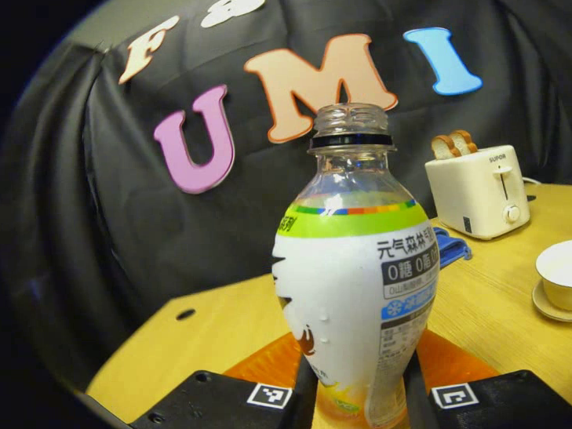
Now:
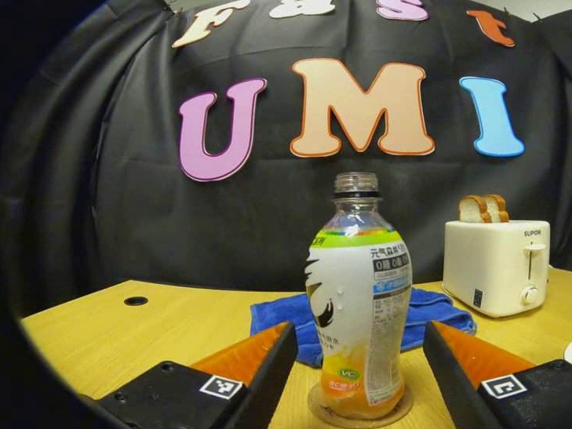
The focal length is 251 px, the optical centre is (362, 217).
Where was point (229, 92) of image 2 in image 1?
[194, 106]
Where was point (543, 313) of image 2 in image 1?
[533, 228]
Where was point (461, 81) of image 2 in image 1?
[406, 35]
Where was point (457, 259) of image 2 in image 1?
[442, 194]
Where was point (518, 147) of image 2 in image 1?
[476, 81]
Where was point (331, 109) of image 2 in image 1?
[293, 93]
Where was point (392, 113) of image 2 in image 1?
[350, 81]
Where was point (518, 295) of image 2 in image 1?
[501, 215]
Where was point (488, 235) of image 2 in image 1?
[460, 168]
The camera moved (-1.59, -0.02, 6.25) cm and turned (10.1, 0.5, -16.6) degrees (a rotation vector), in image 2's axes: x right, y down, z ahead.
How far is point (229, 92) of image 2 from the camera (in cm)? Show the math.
In image 1: (194, 106)
Lens distortion: too large to triangulate
Depth: about 52.5 cm
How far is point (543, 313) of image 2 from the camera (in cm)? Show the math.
In image 1: (533, 228)
Lens distortion: too large to triangulate
Depth: about 29.3 cm
